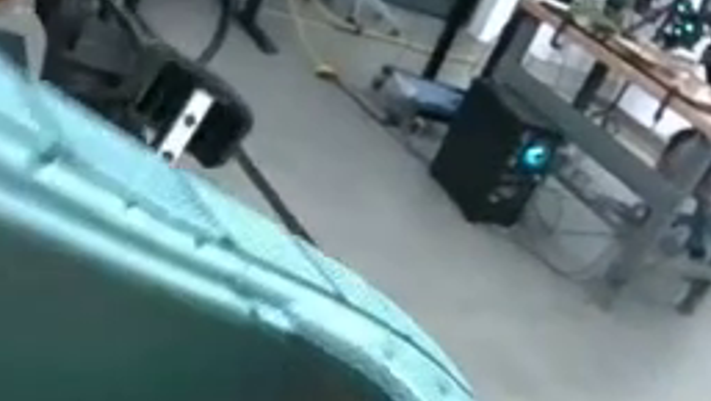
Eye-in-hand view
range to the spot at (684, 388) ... 129.6 inches
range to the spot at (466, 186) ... 156.6 inches
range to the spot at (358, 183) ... 147.5 inches
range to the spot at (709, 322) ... 154.0 inches
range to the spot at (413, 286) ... 124.9 inches
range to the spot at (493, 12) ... 188.8 inches
